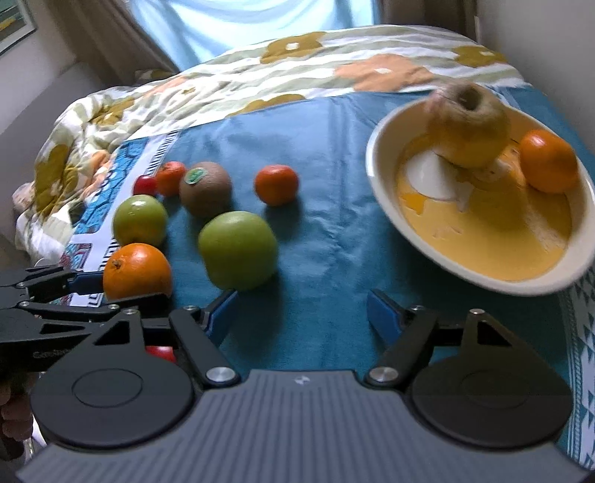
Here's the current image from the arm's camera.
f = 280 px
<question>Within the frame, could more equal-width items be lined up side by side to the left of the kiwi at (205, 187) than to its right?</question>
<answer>no</answer>
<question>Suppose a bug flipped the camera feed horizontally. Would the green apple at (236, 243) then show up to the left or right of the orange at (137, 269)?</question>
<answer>left</answer>
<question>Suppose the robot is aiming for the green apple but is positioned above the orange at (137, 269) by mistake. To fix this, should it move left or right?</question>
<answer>right</answer>
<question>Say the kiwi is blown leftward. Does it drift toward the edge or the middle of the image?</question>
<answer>the edge</answer>
